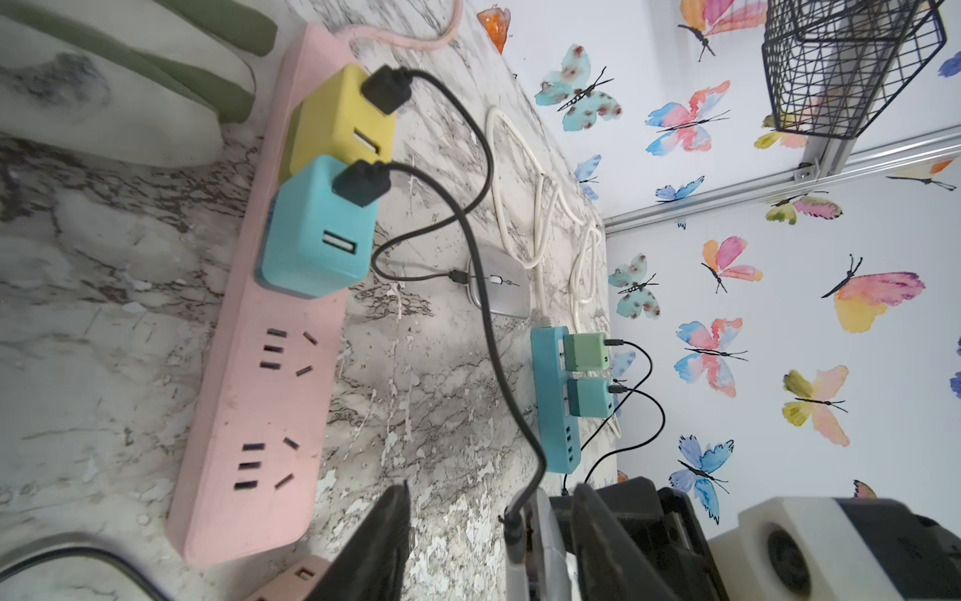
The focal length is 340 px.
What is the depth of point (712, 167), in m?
0.658
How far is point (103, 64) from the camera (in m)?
0.115
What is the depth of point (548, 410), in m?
0.392
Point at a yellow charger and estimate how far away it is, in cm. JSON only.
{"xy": [338, 126], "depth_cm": 12.4}
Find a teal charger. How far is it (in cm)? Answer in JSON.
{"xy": [315, 257], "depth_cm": 11.2}
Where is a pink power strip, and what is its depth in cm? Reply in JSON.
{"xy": [242, 510], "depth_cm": 12.4}
